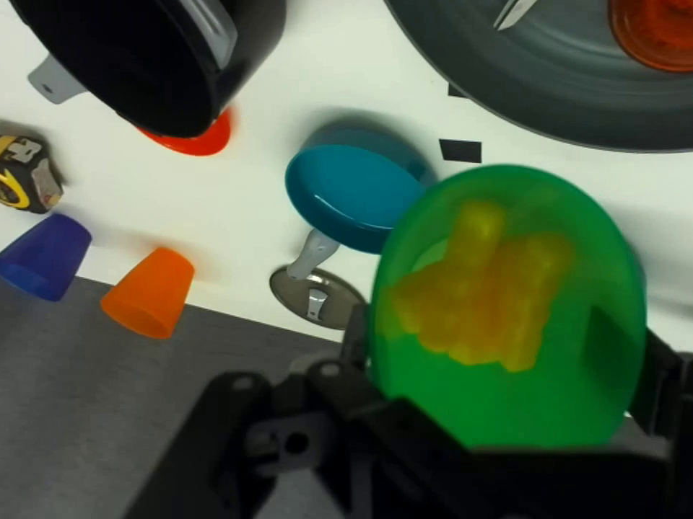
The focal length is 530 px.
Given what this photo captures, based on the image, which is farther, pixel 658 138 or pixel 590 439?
pixel 658 138

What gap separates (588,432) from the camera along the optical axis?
0.14 metres

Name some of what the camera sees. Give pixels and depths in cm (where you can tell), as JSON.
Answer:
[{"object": "plate", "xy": [568, 94], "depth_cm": 26.7}, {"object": "black pot", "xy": [258, 35], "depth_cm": 28.1}, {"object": "green cup", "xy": [531, 403]}]

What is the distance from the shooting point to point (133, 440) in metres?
1.14

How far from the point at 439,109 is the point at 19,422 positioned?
4.097 ft

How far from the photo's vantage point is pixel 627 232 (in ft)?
1.15

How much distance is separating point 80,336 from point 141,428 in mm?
314

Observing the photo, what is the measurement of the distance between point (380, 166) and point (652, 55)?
0.19 meters

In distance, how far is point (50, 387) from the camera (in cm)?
124.3

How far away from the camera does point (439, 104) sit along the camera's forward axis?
32.3cm

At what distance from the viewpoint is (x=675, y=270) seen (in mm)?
364

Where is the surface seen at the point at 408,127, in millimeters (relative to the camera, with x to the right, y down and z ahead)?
(41, -87, 347)

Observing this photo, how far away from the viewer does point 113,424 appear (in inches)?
45.86

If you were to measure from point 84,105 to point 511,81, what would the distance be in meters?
0.36

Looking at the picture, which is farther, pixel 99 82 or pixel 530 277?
pixel 99 82

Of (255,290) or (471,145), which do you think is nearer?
(471,145)

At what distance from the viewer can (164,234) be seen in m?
0.61

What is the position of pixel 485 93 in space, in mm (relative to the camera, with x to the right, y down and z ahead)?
(71, -85, 268)
